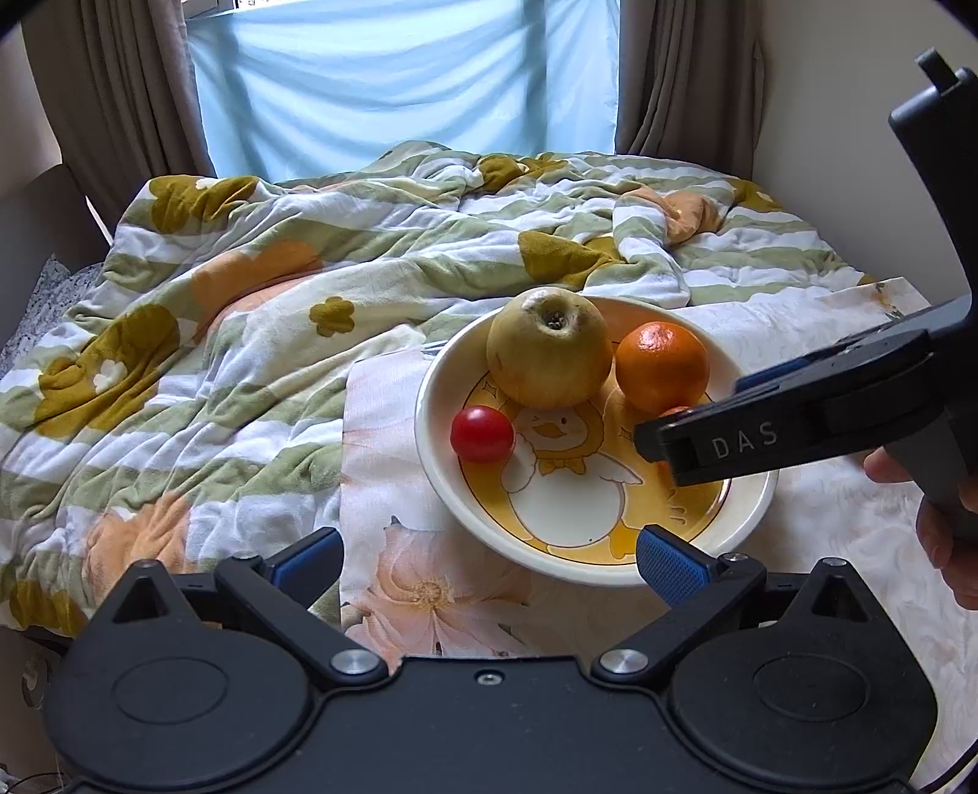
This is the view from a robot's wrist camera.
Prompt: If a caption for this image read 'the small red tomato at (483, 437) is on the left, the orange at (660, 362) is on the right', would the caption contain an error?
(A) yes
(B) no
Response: (B)

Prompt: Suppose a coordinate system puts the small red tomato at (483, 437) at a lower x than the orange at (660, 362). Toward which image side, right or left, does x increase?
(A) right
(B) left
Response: (A)

